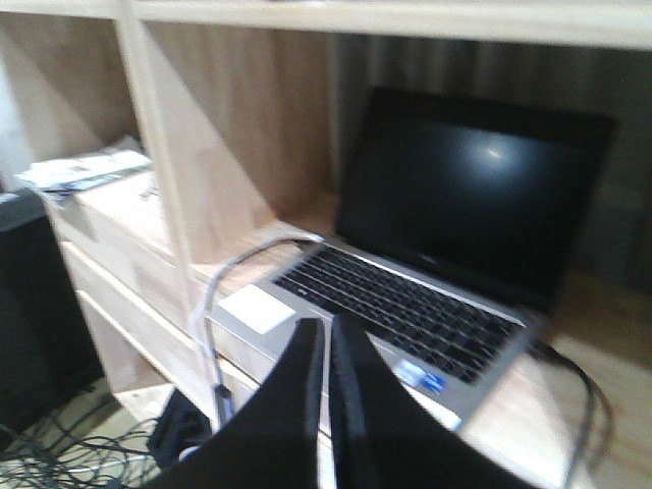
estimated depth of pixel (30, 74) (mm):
1023
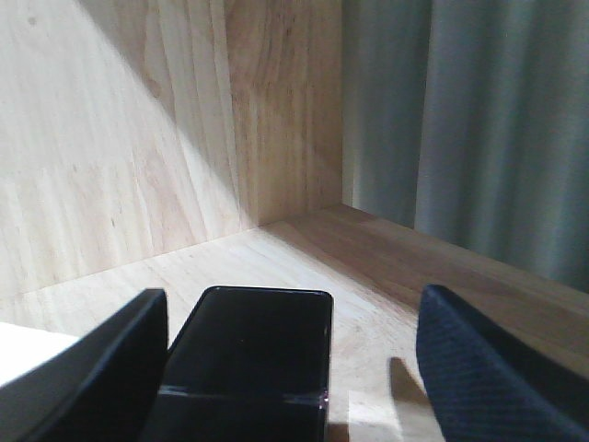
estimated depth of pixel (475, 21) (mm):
390
